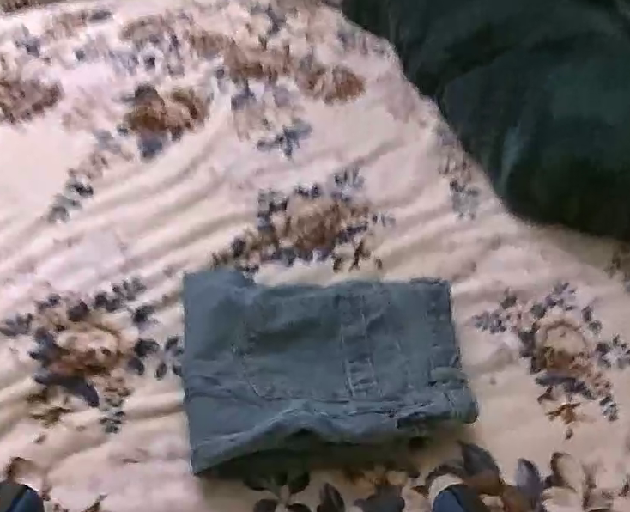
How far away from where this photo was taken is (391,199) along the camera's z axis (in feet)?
2.814

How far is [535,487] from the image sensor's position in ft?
1.857

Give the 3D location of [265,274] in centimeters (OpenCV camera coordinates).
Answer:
(-6.8, 2.5, 72.7)

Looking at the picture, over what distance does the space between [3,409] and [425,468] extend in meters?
0.518

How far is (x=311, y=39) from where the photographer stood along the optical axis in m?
1.192

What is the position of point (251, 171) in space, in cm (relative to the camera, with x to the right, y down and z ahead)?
(-10.2, -14.3, 87.2)

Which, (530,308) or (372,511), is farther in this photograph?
(530,308)

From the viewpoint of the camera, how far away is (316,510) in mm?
521

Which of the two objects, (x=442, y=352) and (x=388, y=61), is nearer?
(x=442, y=352)

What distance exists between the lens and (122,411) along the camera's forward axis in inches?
22.24

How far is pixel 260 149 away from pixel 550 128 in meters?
0.502

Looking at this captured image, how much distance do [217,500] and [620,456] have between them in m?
0.543

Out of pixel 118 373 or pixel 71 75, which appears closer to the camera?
pixel 118 373

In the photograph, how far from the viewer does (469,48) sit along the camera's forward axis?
0.989 metres

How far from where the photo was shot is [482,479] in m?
0.566

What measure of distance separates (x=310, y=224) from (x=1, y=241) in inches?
19.12

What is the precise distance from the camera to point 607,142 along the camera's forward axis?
788 mm

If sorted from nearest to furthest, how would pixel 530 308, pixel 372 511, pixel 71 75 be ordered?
pixel 372 511, pixel 530 308, pixel 71 75

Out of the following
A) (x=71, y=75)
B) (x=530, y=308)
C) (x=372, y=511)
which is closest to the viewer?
(x=372, y=511)

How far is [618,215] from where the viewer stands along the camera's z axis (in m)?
0.824

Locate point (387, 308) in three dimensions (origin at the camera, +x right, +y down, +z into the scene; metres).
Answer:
(0.094, 0.066, 0.671)

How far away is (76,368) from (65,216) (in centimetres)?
28.5

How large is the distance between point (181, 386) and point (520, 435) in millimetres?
434
